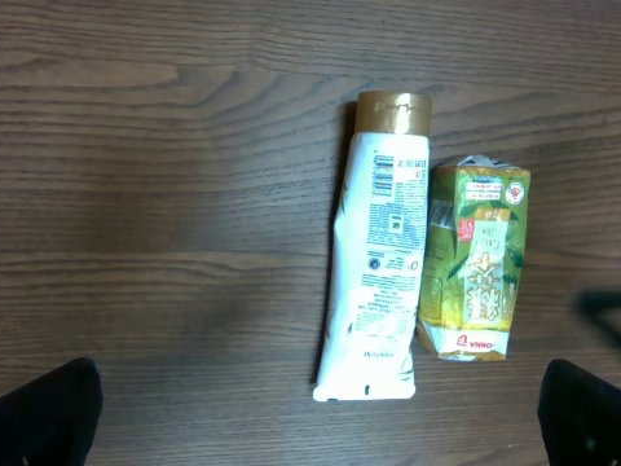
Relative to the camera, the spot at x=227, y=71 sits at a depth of 27.7cm.
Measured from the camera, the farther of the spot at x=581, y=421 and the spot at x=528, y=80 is the spot at x=528, y=80.
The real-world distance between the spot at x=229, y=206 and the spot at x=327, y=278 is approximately 8.5cm.
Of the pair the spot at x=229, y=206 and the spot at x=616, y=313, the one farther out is the spot at x=616, y=313.
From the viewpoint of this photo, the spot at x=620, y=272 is 33.6cm away.
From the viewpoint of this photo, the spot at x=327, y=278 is 29.8cm away.
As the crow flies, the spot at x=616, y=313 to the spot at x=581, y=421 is 33.2cm.
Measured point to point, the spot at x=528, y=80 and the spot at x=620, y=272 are 17.2cm apart.
